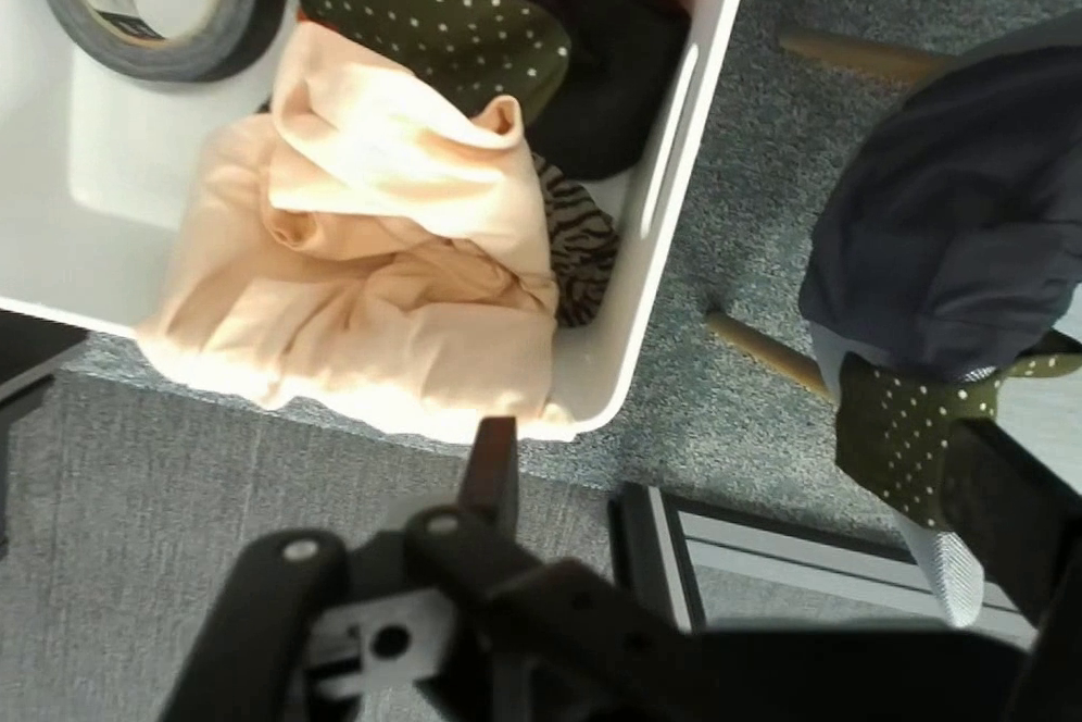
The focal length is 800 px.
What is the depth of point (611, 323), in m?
0.444
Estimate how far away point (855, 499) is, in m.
1.343
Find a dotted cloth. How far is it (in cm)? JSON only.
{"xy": [896, 413], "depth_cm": 45.8}
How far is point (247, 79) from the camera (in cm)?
50.0
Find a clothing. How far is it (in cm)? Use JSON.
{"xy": [360, 288], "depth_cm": 44.0}
